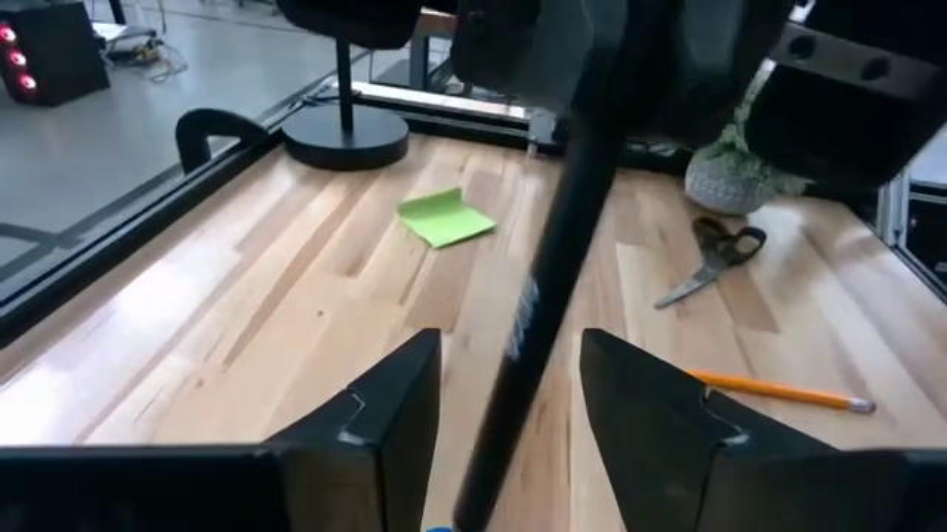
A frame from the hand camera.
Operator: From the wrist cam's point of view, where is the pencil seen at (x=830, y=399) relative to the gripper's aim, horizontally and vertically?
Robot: Move the gripper 244mm to the right and 149mm down.
